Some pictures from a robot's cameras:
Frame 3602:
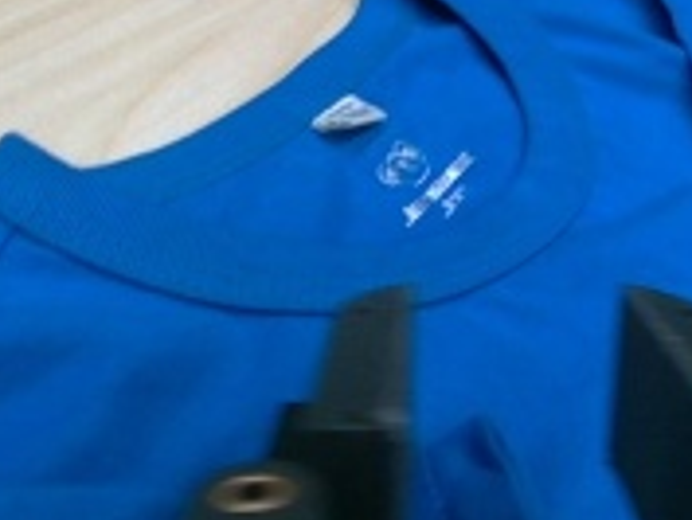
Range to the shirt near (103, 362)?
Close to 5.7 inches.
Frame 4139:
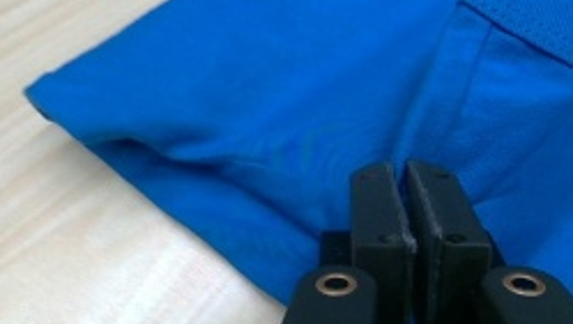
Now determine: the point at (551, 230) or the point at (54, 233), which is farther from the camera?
Probably the point at (54, 233).
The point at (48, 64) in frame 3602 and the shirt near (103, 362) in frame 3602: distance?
roughly 3.3 inches
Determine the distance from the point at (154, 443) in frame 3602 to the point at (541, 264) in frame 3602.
It's about 3.4 inches.
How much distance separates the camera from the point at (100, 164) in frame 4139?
That's 6.8 inches.
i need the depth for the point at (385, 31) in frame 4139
It's about 7.2 inches away.
